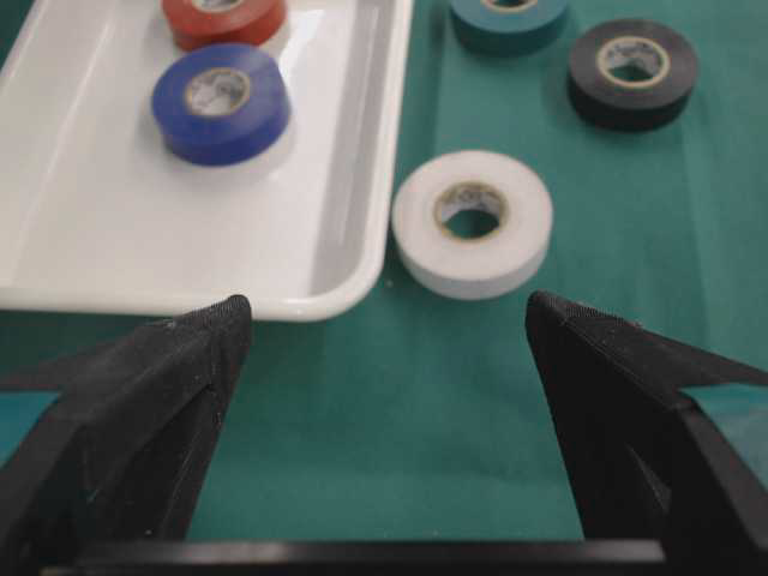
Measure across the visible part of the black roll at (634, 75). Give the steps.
True size: about 6.5 cm
Edge pixels: (569, 75), (697, 75)
Apparent size = 697 - 569 = 128 px
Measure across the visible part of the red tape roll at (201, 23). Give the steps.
True size: about 6.6 cm
Edge pixels: (169, 25), (281, 25)
Apparent size = 281 - 169 = 112 px
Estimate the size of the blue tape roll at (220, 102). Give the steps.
True size: about 7.1 cm
Edge pixels: (158, 125), (283, 84)
Apparent size = sqrt((283 - 158)^2 + (125 - 84)^2) = 132 px
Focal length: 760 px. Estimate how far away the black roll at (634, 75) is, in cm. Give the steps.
Distance = focal length * true size / apparent size = 760 * 6.5 / 128 = 38.6 cm
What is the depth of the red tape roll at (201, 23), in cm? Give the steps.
Distance = focal length * true size / apparent size = 760 * 6.6 / 112 = 44.8 cm
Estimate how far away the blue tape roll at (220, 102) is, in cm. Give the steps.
Distance = focal length * true size / apparent size = 760 * 7.1 / 132 = 40.9 cm
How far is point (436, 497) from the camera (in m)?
0.317
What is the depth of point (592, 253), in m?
0.368
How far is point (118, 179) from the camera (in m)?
0.424
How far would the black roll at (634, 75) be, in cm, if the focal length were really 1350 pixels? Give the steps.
Distance = focal length * true size / apparent size = 1350 * 6.5 / 128 = 68.6 cm
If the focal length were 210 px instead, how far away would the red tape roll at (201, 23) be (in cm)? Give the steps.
Distance = focal length * true size / apparent size = 210 * 6.6 / 112 = 12.4 cm
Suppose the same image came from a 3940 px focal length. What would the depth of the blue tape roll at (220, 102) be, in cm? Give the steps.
Distance = focal length * true size / apparent size = 3940 * 7.1 / 132 = 211.9 cm
